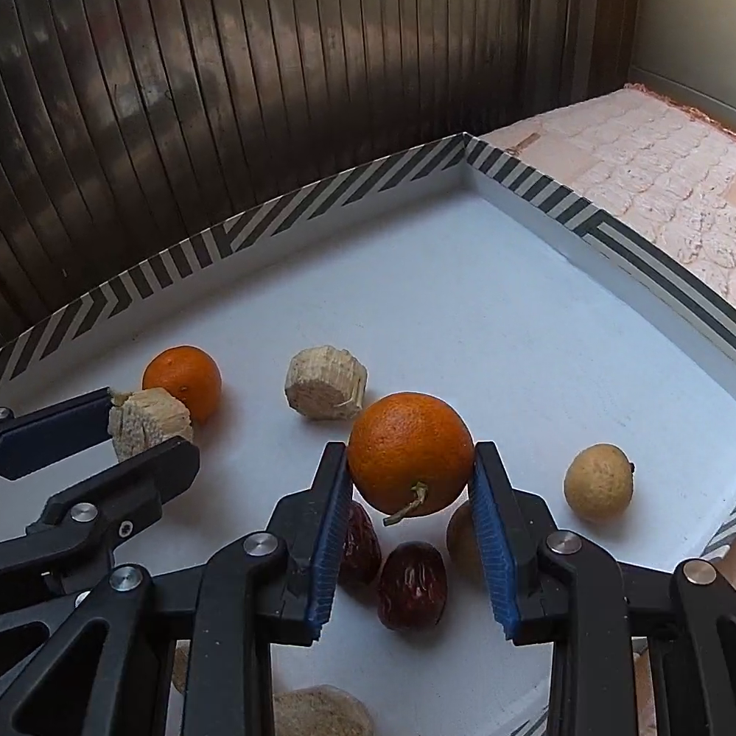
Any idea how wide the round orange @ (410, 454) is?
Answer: 1.2 inches.
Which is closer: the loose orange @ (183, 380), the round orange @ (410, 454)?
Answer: The round orange.
